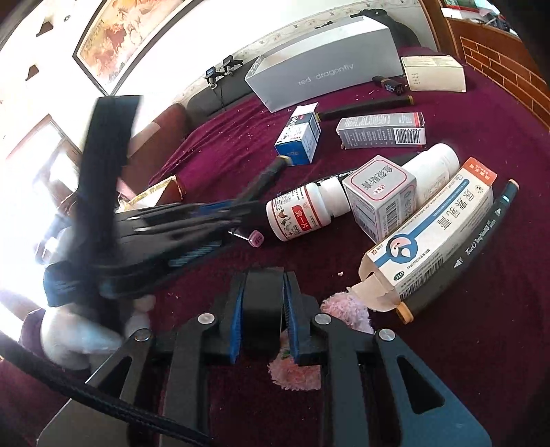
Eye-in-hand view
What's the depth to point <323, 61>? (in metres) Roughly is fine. Maybe 0.26 m.
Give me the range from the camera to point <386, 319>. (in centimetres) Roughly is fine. Approximately 10 cm.
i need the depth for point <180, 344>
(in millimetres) Looks like 64 mm.
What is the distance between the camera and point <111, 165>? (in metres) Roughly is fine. The depth is 0.07 m.
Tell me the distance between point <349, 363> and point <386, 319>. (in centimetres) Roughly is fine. Somewhere around 6 cm.
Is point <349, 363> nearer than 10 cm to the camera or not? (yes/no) Yes
